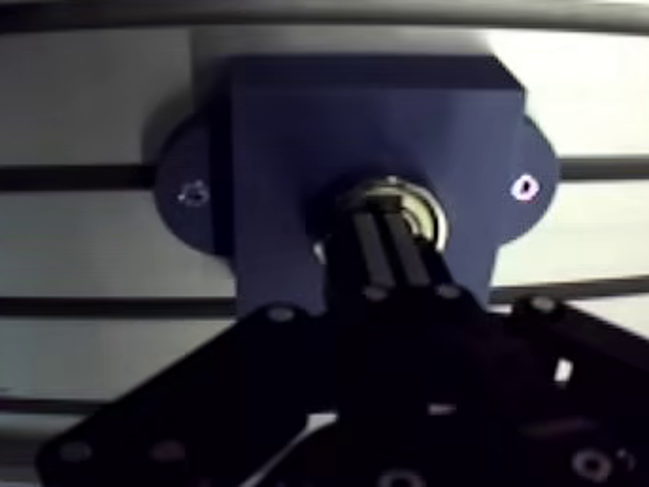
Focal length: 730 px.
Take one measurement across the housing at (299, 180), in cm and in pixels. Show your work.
Physical size ≈ 11.8 cm
Edges: (153, 191), (558, 163)
Apparent size = √((558 - 153)² + (191 - 163)²) = 406 px
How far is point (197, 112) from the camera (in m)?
0.198
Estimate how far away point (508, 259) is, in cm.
22.7
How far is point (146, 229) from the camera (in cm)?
22.0
